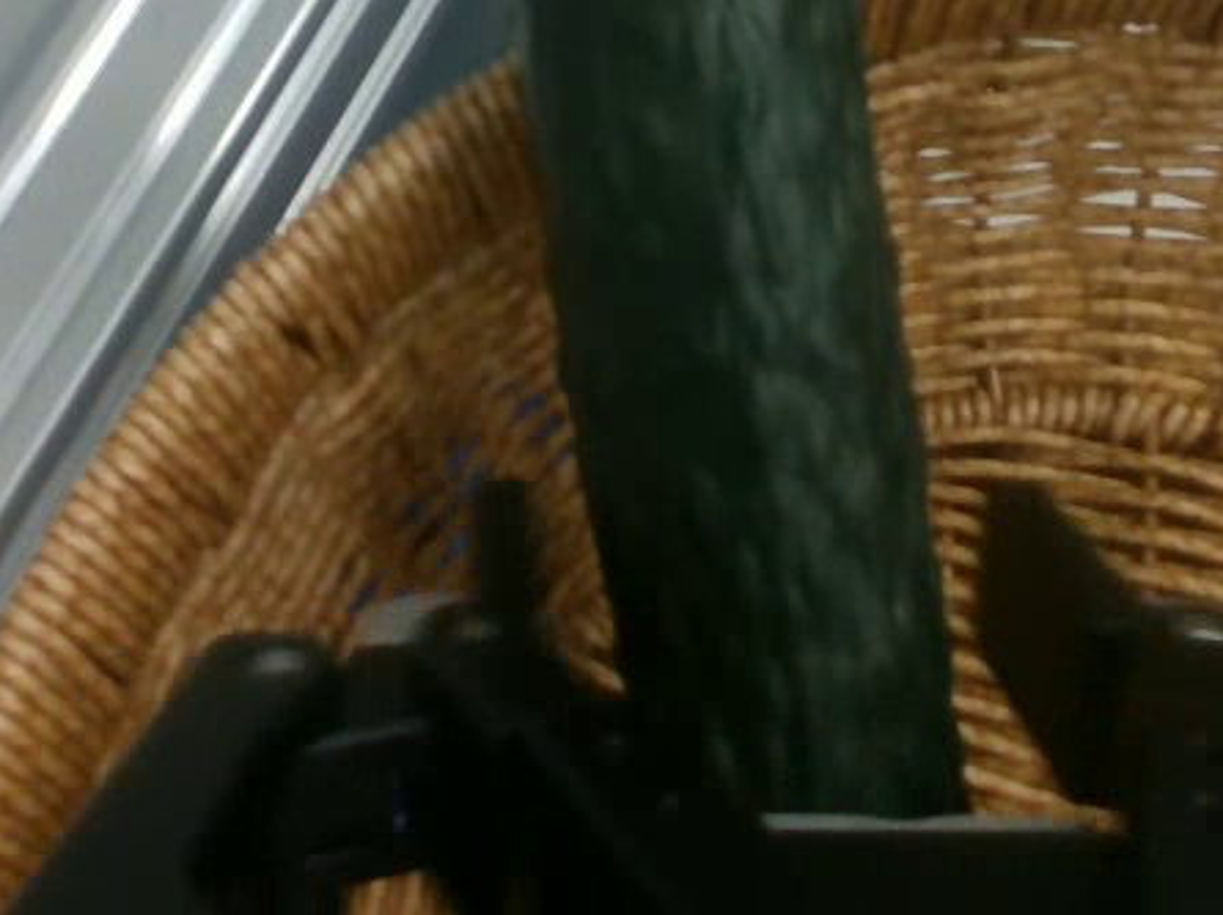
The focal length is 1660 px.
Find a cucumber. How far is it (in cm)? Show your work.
Location: (721, 259)
Endpoints: (547, 231), (877, 188)
Size in the image = √((877 − 547)² + (231 − 188)²) = 333 px
True size ≈ 3.3 cm
Distance from the camera = focal length × true size ÷ size in the image = 1660 × 3.3 ÷ 333 = 16.5 cm
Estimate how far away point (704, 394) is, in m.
0.16
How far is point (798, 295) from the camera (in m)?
0.16
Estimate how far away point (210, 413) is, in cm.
22.1
